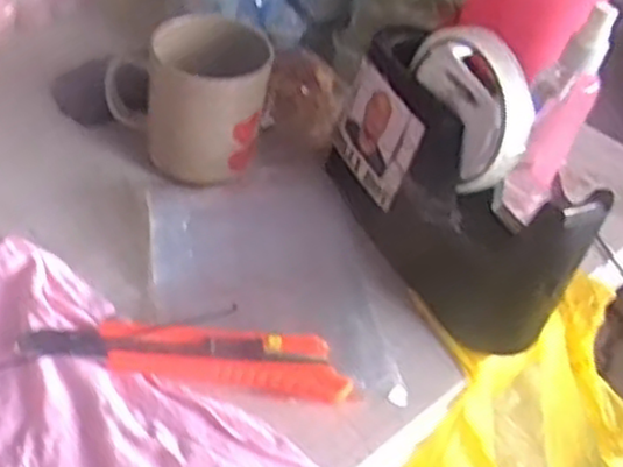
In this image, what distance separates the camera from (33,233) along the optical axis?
48.9cm

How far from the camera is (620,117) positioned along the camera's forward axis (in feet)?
8.087

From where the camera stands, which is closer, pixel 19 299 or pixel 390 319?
pixel 19 299

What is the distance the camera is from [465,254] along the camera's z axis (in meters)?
0.518

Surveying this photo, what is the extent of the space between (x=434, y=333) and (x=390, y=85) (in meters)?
0.146

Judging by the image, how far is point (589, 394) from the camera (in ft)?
1.550

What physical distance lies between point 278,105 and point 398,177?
118 millimetres

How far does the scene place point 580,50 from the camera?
51.8cm

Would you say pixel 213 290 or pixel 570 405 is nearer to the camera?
pixel 213 290

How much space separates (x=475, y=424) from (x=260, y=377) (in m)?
0.130

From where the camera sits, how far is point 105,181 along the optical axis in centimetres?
53.5

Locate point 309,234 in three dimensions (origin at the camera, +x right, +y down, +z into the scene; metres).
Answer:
(-0.003, 0.001, 0.529)

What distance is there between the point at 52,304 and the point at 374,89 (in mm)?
230

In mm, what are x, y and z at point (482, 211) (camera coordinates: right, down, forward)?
(98, -12, 516)

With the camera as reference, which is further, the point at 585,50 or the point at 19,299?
the point at 585,50

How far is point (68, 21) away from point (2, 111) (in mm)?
110

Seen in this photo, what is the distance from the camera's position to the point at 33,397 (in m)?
0.393

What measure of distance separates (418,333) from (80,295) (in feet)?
0.639

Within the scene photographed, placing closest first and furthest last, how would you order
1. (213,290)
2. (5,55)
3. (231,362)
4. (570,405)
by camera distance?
(231,362) → (213,290) → (570,405) → (5,55)

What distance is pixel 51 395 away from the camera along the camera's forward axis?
39.4cm

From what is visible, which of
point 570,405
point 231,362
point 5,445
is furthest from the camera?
point 570,405

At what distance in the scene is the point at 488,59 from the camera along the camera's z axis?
0.464 meters

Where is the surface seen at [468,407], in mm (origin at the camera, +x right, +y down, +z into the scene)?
(85, 97, 474)
